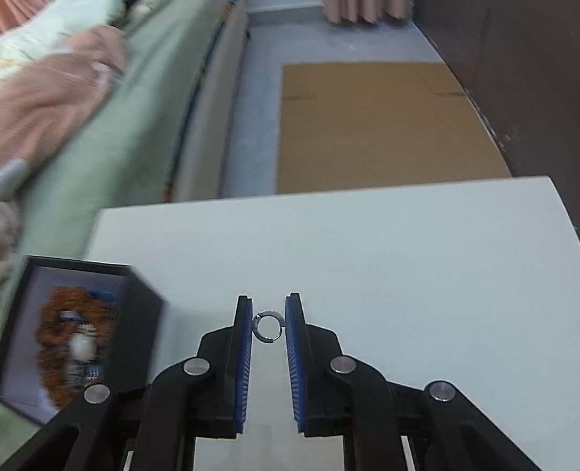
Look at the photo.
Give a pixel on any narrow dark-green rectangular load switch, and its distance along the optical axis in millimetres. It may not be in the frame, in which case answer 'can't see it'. can't see it
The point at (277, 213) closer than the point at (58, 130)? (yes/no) Yes
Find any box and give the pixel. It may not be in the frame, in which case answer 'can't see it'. (139, 333)
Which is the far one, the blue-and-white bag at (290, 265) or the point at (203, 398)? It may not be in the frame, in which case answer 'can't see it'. can't see it
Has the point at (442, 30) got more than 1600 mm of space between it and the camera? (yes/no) No
